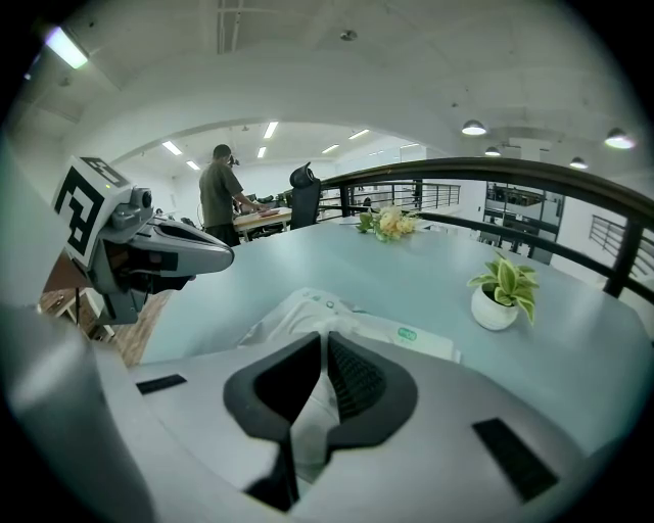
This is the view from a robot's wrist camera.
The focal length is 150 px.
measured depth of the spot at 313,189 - 109.6 centimeters
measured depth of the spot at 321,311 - 14.2 centimeters
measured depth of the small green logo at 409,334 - 11.8 centimeters
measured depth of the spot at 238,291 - 26.6 centimeters
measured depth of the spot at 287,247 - 47.2 centimeters
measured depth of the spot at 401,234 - 47.2 centimeters
